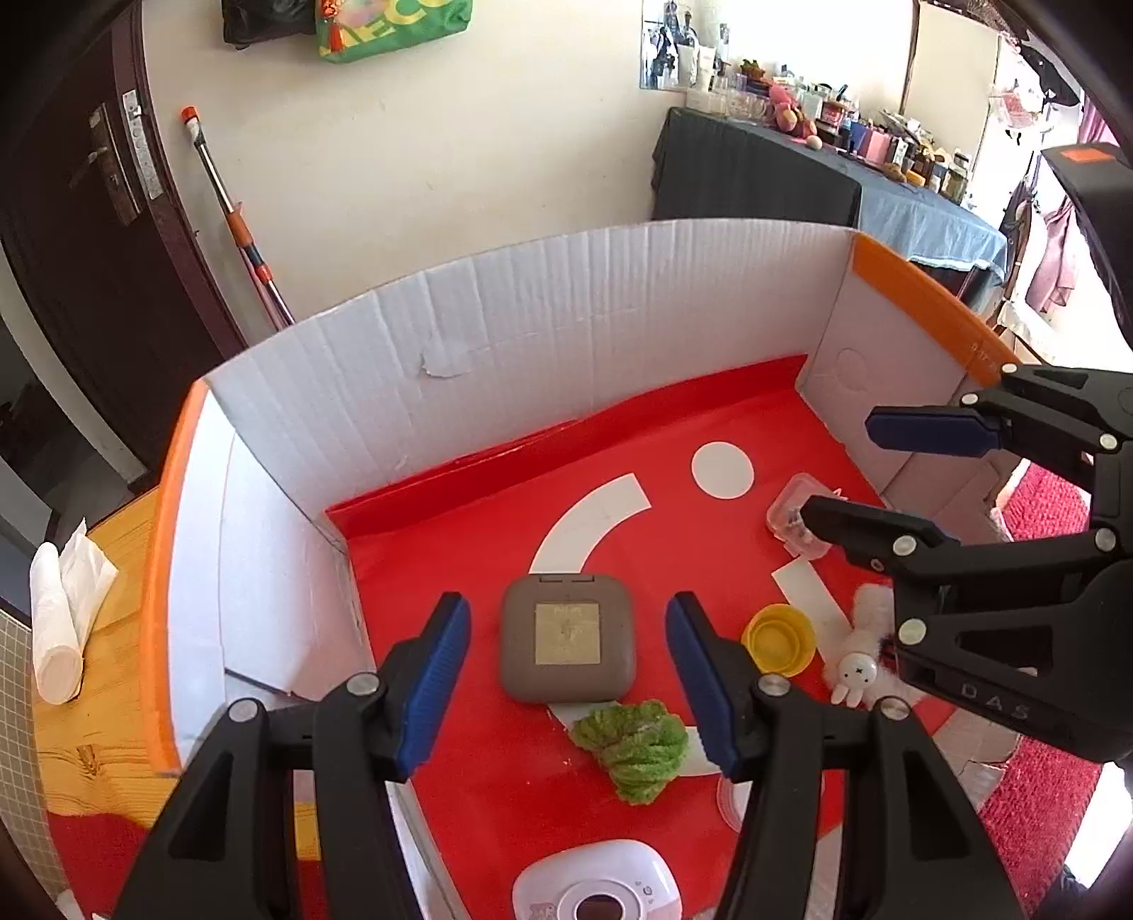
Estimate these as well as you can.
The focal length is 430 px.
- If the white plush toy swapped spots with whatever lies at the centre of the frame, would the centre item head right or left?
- right
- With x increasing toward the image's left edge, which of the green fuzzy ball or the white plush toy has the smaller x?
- the white plush toy
